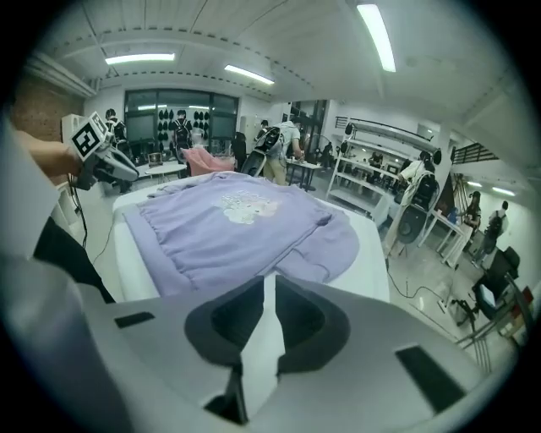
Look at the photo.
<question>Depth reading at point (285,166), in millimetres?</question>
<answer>1751</answer>
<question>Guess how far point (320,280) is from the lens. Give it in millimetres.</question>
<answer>196</answer>
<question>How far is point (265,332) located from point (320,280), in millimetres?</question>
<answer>123</answer>
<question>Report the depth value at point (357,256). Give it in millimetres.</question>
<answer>249</answer>
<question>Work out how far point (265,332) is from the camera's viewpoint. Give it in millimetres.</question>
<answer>122</answer>
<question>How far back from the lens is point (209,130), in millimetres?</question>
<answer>3518</answer>
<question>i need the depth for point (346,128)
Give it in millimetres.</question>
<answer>2190</answer>
